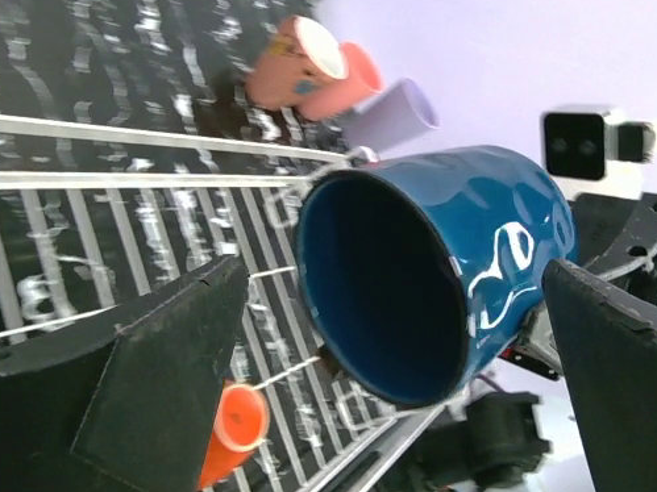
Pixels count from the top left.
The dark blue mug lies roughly 8 cm from the fingertips.
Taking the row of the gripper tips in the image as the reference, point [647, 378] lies below it.
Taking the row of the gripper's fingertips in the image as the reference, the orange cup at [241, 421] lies below it.
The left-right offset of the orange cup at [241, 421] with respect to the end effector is 9 cm to the left.
